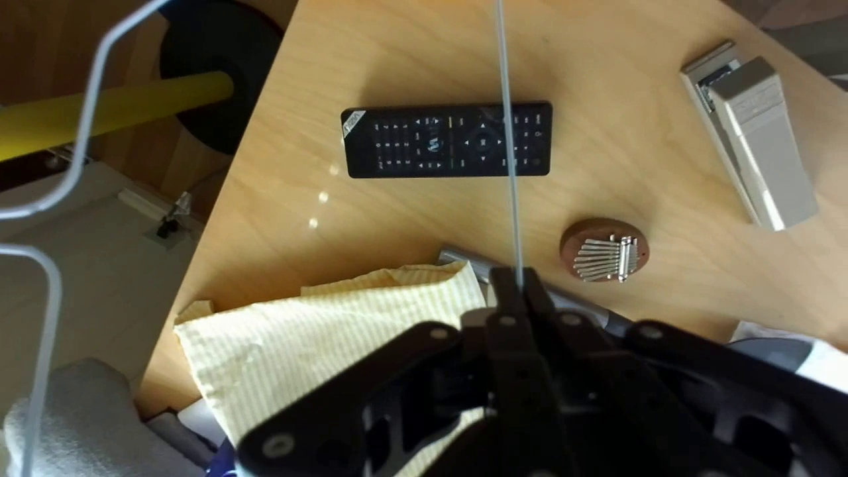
Q1. After the small thumb piano at pixel (604, 248) and the stapler at pixel (761, 132) trade places, the small thumb piano at pixel (604, 248) ends up on which side of where it started in the image, left or right?
(A) left
(B) right
A1. B

Q2. Going sideways from the left border of the picture to the black remote at pixel (447, 162), would the path cross the small thumb piano at pixel (604, 248)'s horizontal position?
(A) yes
(B) no
A2. B

Q3. For the stapler at pixel (761, 132) to be deleted by the crop, which half of the frame should be trimmed off, left or right?
(A) left
(B) right
A3. B

Q4. Which side of the yellow post at pixel (132, 110) needs a block so the black remote at pixel (447, 162) can't slide sideways into it, right or left, from the camera's view?
(A) left
(B) right
A4. B

